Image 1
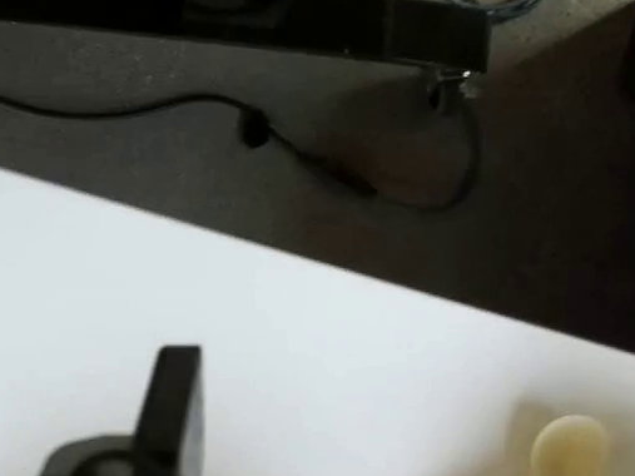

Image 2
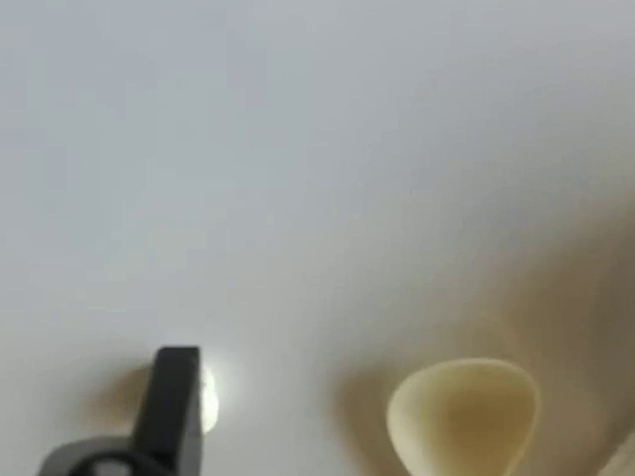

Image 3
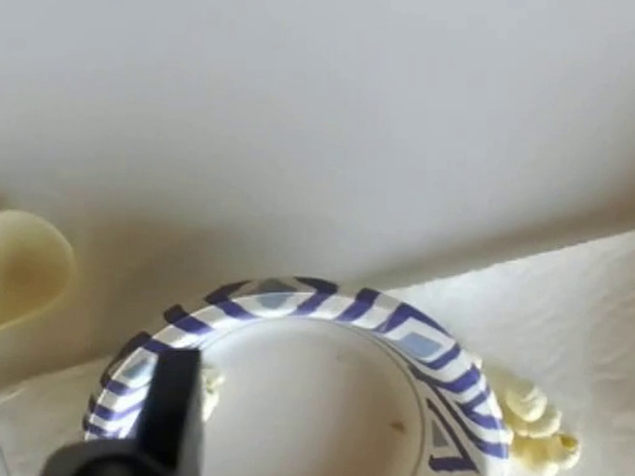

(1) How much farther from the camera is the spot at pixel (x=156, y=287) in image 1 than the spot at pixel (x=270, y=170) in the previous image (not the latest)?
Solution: 20.7 cm.
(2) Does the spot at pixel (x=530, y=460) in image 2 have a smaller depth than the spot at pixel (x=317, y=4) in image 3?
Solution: Yes.
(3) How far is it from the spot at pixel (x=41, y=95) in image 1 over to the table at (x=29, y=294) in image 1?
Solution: 76.5 cm.
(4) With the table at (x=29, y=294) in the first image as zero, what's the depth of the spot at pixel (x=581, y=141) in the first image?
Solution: 82.7 cm.
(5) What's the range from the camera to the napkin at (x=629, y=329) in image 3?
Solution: 33.5 cm.
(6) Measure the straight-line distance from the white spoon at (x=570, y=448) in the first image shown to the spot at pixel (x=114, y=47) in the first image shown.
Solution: 84.1 cm.
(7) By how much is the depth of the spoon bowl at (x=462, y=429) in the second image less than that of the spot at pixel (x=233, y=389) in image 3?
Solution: 11.0 cm.
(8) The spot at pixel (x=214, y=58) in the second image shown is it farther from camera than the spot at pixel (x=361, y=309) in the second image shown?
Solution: No.
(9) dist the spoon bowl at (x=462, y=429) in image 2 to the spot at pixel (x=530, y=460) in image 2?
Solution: 2.8 cm.
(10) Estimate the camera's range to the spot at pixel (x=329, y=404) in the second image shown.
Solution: 23.6 cm.
